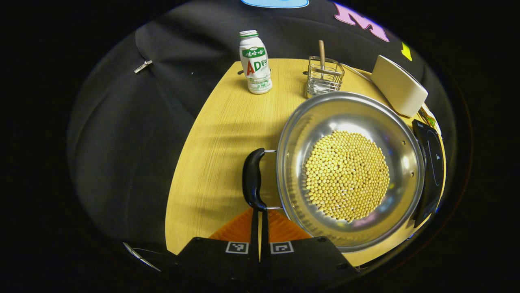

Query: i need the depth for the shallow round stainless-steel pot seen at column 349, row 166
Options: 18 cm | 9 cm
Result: 18 cm
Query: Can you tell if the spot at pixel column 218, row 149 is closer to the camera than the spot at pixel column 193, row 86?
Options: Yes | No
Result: Yes
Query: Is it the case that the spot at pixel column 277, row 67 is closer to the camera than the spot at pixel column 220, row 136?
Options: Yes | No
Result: No
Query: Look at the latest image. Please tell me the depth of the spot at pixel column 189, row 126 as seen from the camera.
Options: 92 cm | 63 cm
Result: 63 cm
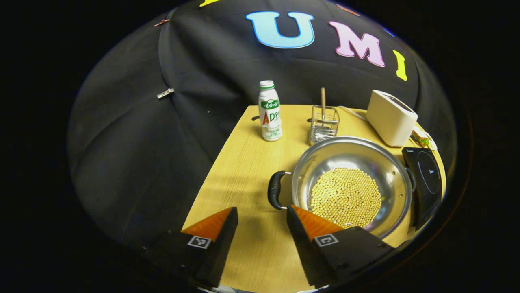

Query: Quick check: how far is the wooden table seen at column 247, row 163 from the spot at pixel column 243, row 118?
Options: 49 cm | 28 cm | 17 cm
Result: 28 cm
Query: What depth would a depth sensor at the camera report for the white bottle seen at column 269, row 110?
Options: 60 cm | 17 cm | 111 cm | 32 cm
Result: 32 cm
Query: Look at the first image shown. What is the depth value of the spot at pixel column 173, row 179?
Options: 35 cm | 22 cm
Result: 22 cm
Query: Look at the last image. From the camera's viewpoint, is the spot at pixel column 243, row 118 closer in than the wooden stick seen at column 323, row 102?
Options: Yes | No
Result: No
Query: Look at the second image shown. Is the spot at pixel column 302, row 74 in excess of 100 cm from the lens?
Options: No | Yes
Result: No
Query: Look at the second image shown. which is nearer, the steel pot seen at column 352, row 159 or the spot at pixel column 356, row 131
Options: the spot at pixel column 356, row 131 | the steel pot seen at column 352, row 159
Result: the steel pot seen at column 352, row 159
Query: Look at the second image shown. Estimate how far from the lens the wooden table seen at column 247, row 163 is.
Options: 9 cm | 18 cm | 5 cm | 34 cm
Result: 34 cm
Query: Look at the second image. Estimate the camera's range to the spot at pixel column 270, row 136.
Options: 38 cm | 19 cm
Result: 38 cm
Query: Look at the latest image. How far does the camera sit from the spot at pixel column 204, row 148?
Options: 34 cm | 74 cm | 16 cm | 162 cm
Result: 74 cm
